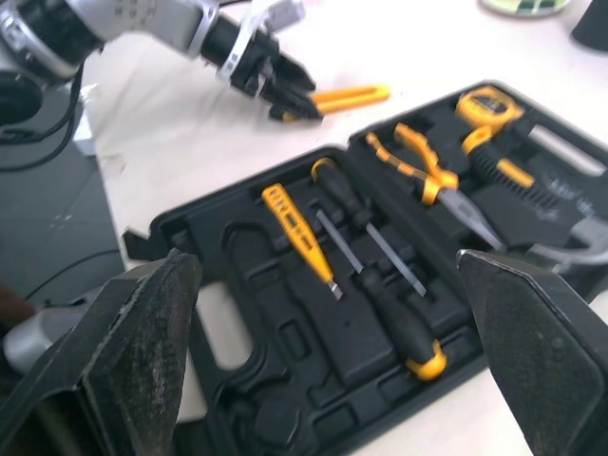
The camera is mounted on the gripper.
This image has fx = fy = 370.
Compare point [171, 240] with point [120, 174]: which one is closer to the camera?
point [171, 240]
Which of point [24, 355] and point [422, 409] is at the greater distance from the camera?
point [24, 355]
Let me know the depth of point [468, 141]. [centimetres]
34.3 centimetres
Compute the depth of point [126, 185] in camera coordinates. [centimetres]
38.9 centimetres
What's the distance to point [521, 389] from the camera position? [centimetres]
7.3 centimetres
